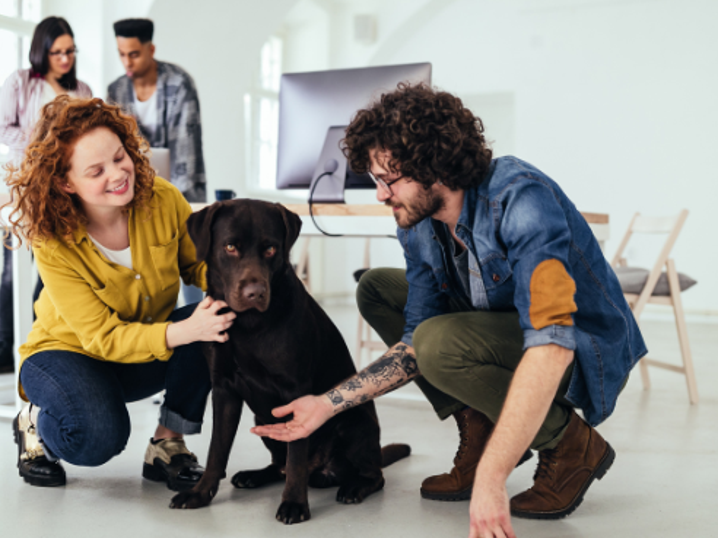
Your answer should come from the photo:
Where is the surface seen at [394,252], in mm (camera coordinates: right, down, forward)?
(422, -189, 8784)

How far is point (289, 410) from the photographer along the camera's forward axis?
1495 mm

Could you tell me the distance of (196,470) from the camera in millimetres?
1762

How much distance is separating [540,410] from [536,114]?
22.2 feet

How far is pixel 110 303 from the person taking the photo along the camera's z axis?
171 centimetres

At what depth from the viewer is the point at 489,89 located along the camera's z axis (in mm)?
7808

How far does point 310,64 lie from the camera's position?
8.41m

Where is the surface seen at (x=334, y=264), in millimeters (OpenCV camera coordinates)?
(-277, -51, 8597)

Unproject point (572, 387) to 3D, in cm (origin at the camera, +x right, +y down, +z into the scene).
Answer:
(41, 23, 144)

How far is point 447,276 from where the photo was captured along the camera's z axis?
5.32 ft

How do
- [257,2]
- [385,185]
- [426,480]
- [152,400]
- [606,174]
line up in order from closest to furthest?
[385,185]
[426,480]
[152,400]
[257,2]
[606,174]

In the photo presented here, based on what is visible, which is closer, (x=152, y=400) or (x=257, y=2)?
(x=152, y=400)

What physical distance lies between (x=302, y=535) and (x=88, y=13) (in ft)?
16.4

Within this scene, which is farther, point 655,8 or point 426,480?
point 655,8

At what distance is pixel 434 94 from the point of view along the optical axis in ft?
4.66

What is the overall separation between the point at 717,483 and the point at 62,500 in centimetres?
155

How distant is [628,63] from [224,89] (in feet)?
12.6

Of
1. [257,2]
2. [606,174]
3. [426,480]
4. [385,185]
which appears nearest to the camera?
[385,185]

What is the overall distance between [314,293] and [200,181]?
5.15 m

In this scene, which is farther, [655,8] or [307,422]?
[655,8]

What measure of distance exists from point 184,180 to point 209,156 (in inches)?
129

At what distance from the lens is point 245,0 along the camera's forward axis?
5.88 m

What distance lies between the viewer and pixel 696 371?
12.5ft
